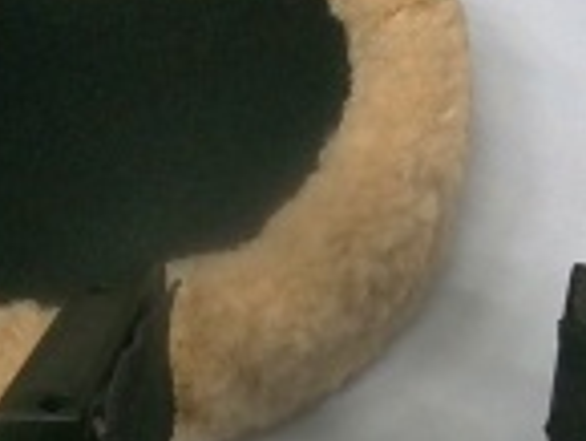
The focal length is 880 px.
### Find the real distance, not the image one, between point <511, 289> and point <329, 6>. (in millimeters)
61 millimeters.

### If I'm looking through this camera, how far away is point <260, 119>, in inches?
6 inches.

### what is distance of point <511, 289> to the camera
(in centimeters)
16 centimeters.

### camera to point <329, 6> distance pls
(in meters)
0.16 meters.

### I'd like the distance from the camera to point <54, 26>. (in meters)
0.18 meters.

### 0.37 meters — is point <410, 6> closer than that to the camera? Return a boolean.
True

